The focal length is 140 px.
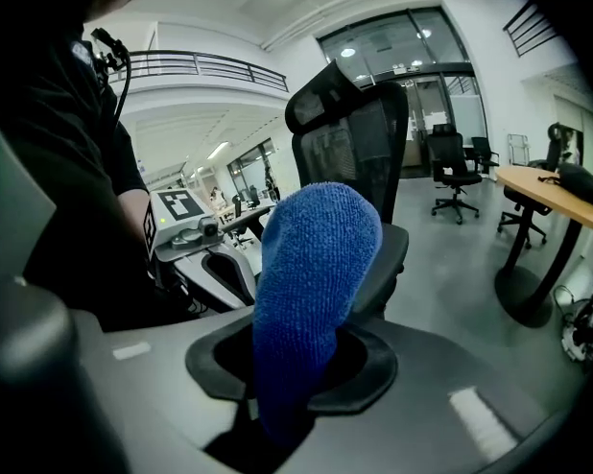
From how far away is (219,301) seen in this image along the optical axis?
137mm

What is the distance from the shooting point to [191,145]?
2.794 m

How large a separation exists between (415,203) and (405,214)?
0.411 meters

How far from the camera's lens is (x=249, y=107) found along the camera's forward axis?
78.65 inches

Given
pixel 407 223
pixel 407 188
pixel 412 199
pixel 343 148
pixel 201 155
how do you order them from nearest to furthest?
pixel 343 148 < pixel 407 223 < pixel 412 199 < pixel 407 188 < pixel 201 155

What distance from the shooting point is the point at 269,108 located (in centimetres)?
229.7

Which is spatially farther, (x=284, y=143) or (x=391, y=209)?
(x=284, y=143)

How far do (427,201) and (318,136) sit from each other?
7.626ft

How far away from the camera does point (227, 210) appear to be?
3874 millimetres

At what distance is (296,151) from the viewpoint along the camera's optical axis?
591mm

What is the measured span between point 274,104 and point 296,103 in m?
2.934

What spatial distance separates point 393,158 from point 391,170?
30mm

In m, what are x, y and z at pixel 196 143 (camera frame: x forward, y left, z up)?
(2.849, 2.542, 2.370)

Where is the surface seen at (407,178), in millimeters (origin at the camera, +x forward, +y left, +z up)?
(2865, -2667, 1380)

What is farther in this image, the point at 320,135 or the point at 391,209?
the point at 320,135

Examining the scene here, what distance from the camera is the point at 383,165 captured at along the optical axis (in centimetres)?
32.2

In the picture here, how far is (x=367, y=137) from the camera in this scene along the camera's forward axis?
0.329 meters

